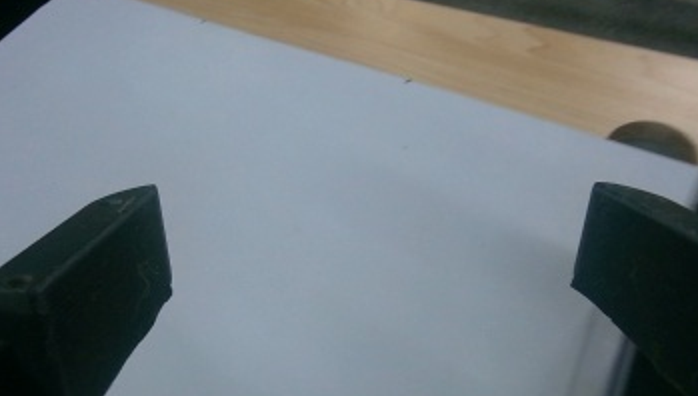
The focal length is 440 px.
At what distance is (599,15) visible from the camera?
127.4cm

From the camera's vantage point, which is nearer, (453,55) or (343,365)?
(343,365)

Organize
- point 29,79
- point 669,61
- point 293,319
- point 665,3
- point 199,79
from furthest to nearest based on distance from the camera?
1. point 665,3
2. point 29,79
3. point 199,79
4. point 669,61
5. point 293,319

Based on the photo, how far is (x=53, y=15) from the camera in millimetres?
436

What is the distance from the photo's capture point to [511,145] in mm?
261

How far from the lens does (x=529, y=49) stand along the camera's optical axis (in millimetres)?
326

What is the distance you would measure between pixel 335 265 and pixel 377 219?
36 millimetres

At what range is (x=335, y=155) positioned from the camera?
0.281 metres

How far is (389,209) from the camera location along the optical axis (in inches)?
9.98

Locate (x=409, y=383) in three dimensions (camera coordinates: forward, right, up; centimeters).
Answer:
(20.2, 2.8, -8.7)

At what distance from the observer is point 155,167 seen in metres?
0.304

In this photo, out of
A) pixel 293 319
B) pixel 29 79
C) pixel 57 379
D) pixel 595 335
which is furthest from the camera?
pixel 29 79

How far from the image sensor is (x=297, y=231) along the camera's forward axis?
257mm

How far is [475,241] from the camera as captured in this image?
0.767ft

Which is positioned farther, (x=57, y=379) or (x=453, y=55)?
(x=453, y=55)

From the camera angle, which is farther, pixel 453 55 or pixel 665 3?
pixel 665 3

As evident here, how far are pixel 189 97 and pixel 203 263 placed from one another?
0.479ft

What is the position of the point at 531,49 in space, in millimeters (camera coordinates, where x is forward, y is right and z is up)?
(326, 135, 110)

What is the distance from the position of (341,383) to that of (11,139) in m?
0.335

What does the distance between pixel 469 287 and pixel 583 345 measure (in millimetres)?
56

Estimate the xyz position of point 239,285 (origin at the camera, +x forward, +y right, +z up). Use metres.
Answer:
(0.245, -0.063, -0.050)

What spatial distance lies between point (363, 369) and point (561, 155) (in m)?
0.163

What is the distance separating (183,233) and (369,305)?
0.128 meters
